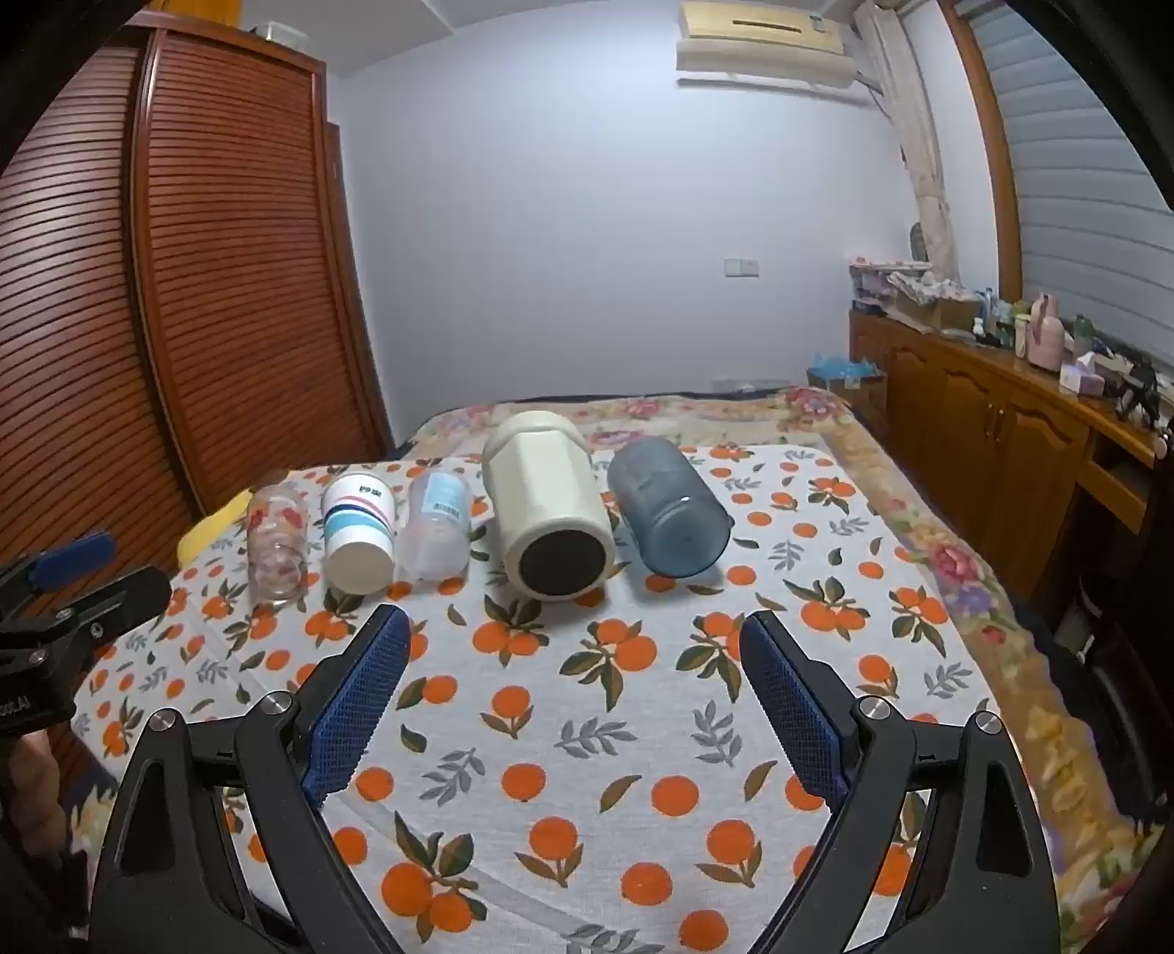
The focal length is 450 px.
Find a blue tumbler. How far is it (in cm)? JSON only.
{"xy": [679, 525], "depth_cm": 27.3}
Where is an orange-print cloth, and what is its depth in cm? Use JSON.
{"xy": [577, 776], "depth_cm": 17.7}
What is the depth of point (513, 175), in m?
1.774
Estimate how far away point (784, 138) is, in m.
1.515
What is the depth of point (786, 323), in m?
1.978
